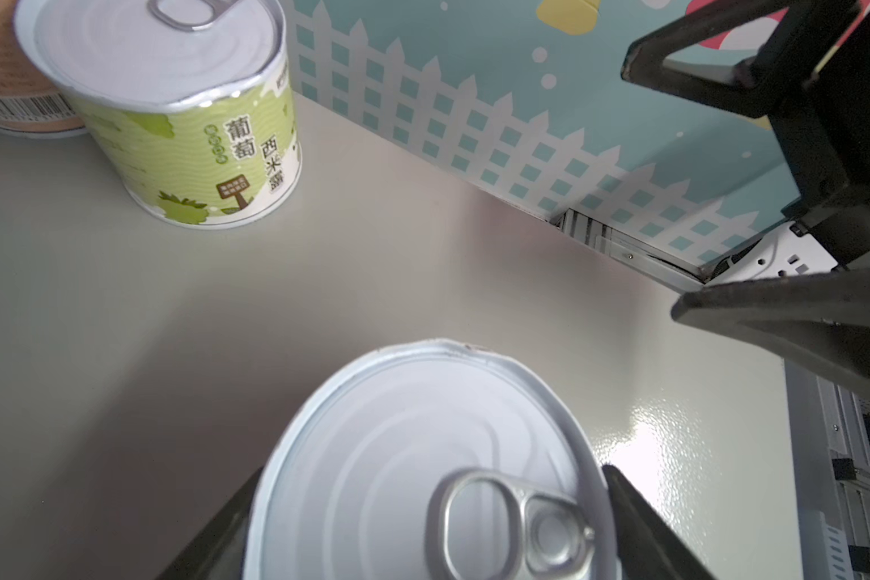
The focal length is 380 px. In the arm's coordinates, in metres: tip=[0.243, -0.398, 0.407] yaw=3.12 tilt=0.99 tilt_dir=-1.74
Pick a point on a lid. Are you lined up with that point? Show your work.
Lid: at (431, 510)
Where the gripper would land if lowered vertically: (433, 493)
Gap right in the image ~ -0.006 m
Gap up in the image ~ -0.003 m
Image right, in the arm's axes = (cos(yaw), sin(yaw)) = (cos(3.12), sin(3.12)) = (-1.000, 0.022)
Image up, in the arm's axes = (-sin(yaw), cos(yaw)) = (-0.022, -1.000)
Move = gap right * image right + gap up * image up = -0.006 * (-1.000, 0.022) + (-0.003) * (-0.022, -1.000) = (0.006, 0.003) m
Goal = tip + move = (0.243, -0.398) + (0.006, 0.003) = (0.249, -0.395) m
Length of the move = sqrt(0.006**2 + 0.003**2) = 0.007 m
Lined up (within 0.02 m)? 0.007 < 0.02, so yes
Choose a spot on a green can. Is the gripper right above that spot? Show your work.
Green can: at (152, 28)
Where the gripper would land if lowered vertically: (433, 493)
Gap right in the image ~ -0.097 m
Gap up in the image ~ 0.123 m
Image right, in the arm's axes = (cos(yaw), sin(yaw)) = (cos(3.12), sin(3.12)) = (-1.000, 0.022)
Image up, in the arm's axes = (-sin(yaw), cos(yaw)) = (-0.022, -1.000)
Move = gap right * image right + gap up * image up = -0.097 * (-1.000, 0.022) + 0.123 * (-0.022, -1.000) = (0.094, -0.125) m
Goal = tip + move = (0.243, -0.398) + (0.094, -0.125) = (0.337, -0.523) m
Length of the move = sqrt(0.094**2 + (-0.125)**2) = 0.156 m
Lined up (within 0.02 m)? 0.156 >= 0.02, so no
